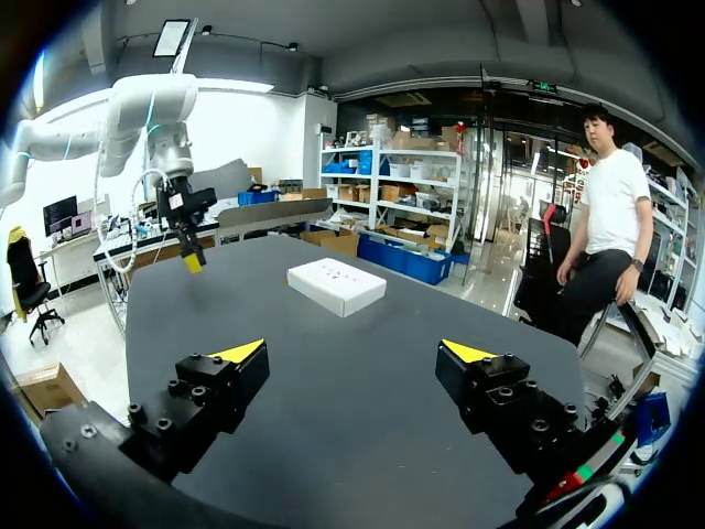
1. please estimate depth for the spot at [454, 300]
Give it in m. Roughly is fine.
0.53 m.
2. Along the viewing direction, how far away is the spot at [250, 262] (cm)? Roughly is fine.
69 cm.
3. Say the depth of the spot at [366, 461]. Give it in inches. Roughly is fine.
7 in.
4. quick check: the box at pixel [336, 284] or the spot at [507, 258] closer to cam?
The box at pixel [336, 284].
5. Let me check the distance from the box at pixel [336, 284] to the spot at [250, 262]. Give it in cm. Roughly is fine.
35 cm.
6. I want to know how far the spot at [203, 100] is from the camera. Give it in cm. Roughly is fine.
213 cm.
